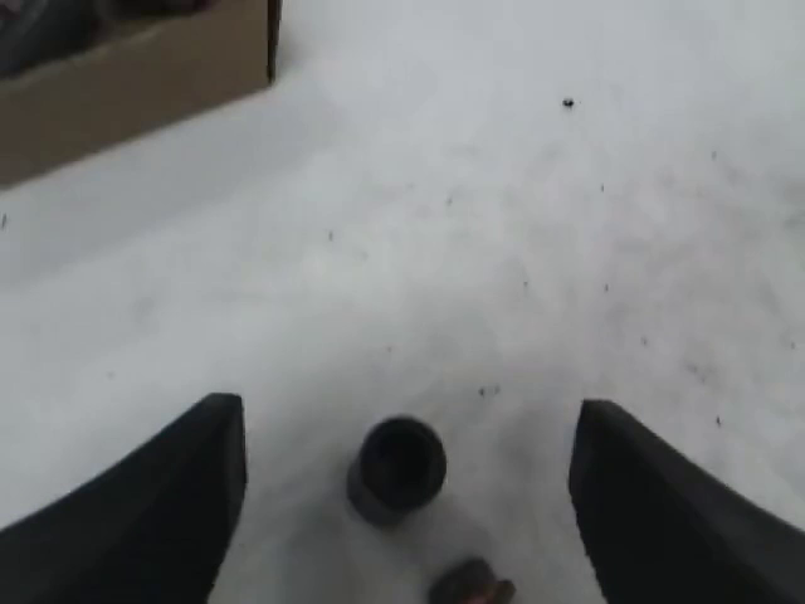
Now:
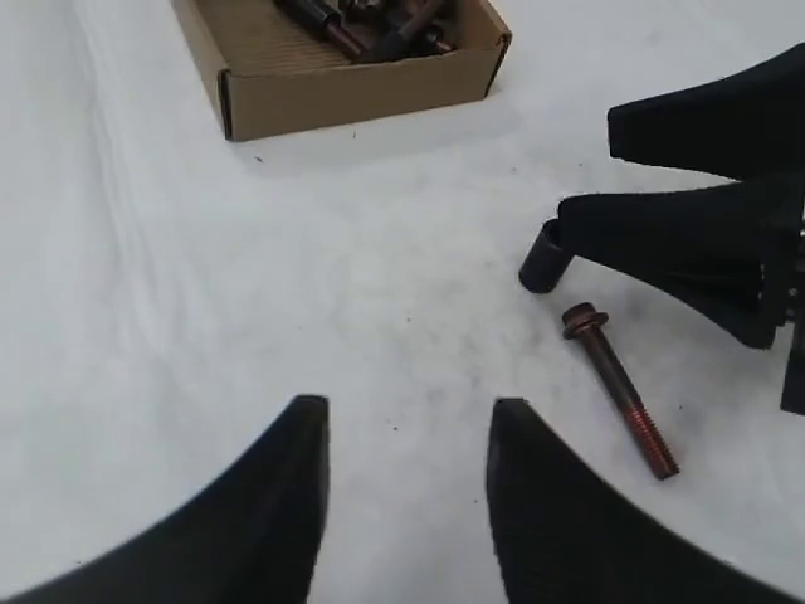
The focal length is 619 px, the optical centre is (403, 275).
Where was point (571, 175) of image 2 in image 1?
[433, 225]
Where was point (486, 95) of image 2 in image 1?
[271, 77]
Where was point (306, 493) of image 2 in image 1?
on the gripper
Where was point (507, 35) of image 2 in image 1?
out of view
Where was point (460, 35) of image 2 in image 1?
out of view
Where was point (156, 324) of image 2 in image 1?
out of view
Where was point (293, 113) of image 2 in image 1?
out of view
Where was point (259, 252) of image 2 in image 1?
out of view
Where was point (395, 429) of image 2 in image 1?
out of view
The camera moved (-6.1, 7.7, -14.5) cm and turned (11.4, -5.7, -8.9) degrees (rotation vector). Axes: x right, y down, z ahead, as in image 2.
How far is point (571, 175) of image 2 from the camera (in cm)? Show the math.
Match in image 1: (433, 225)
Lens distortion: small
Corrected for the turn = (433, 225) rotated by (-11.4, 5.7, 8.9) degrees = (493, 359)
Parallax in y = 359 - 175 = 184 px
Pixels from centre = 359 - 275 = 84 px
Depth = (focal length * move down - pixels from centre * move ahead) / parallax = (619 * 7.7 - 84 * (-14.5)) / 184 = (4766.3 - (-1218)) / 184 = 5984.3 / 184 = 32.5 cm
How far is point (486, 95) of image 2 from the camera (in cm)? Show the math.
Match in image 1: (271, 77)
Lens distortion: small
Corrected for the turn = (271, 77) rotated by (-11.4, 5.7, 8.9) degrees = (359, 195)
Parallax in x = 359 - 486 = -127 px
Pixels from centre = 359 - 403 = -44 px
Depth = (focal length * move right - pixels from centre * move ahead) / parallax = (619 * (-6.1) - (-44) * (-14.5)) / (-127) = (-3775.9 - 638) / (-127) = -4413.9 / (-127) = 34.8 cm
